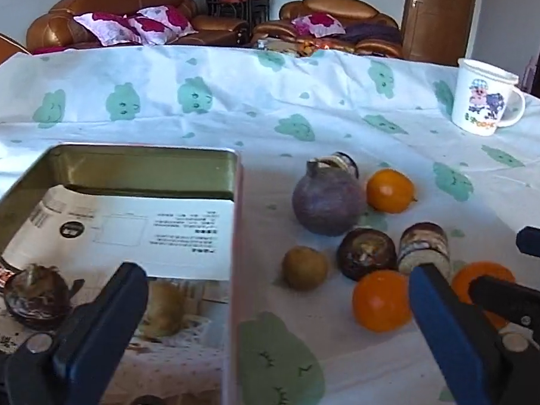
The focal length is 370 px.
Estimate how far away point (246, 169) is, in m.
0.324
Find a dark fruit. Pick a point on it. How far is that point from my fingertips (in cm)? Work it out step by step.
Where the fingertips would meet: pixel (275, 264), depth ~ 13.1 cm
Dark fruit: pixel (364, 252), depth ~ 21.1 cm
Ahead = object depth - fingertip depth = 21.1 - 13.1 = 8.0 cm
Right of the fingertips ~ 5.3 cm
Down from the fingertips ~ 1.5 cm
Distance = sqrt(ahead**2 + right**2 + down**2) = sqrt(8.0**2 + 5.3**2 + 1.5**2) = 9.7 cm
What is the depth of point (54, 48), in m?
2.059
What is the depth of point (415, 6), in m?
3.885
